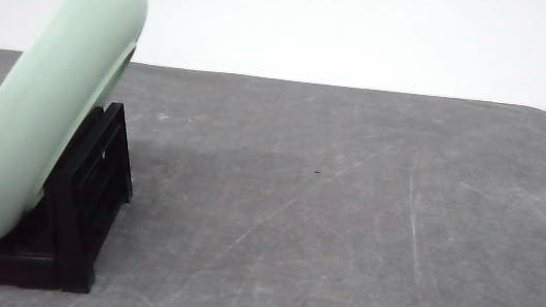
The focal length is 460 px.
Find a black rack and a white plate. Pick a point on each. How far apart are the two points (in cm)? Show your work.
Black rack: at (50, 250), depth ≈ 27.4 cm
White plate: at (65, 75), depth ≈ 20.5 cm
Difference across the image ≈ 9.1 cm
Depth difference = 27.4 − 20.5 = 6.9 cm
Distance = √(difference across the image² + depth difference²) = √(9.1² + 6.9²) = 11.4 cm
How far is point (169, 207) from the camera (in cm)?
37.3
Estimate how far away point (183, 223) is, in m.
0.357
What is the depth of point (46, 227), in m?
0.280
